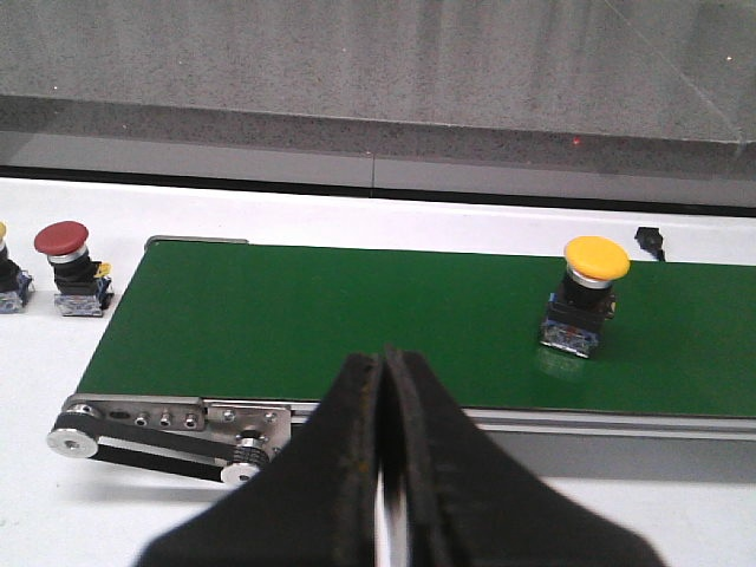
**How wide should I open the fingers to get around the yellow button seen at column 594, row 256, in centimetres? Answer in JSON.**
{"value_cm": 3.7}

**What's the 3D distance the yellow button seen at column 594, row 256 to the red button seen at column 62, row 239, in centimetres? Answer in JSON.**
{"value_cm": 38.1}

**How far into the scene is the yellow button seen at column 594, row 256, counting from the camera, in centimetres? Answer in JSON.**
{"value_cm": 35.7}

